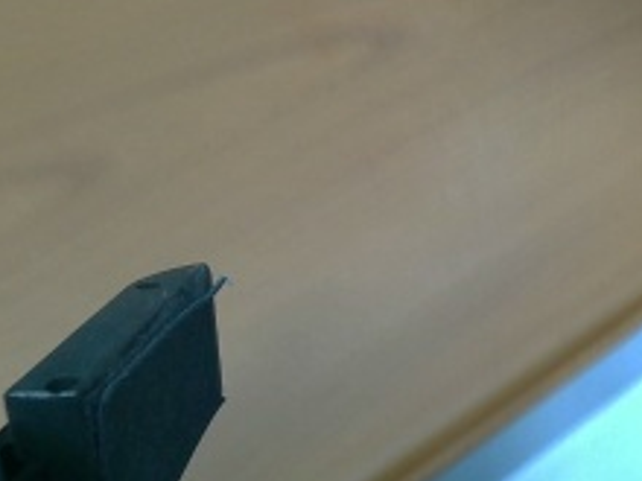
closest between the spot at pixel [159, 330] and the spot at pixel [319, 42] - The spot at pixel [159, 330].
depth of the spot at pixel [360, 51] - 21.0 centimeters.
the spot at pixel [293, 351] depth from viewpoint - 15.5 centimeters.
proximity winner the spot at pixel [628, 106] vs the spot at pixel [424, 397] - The spot at pixel [424, 397].
camera range to the spot at pixel [33, 27] - 22.6 centimeters.
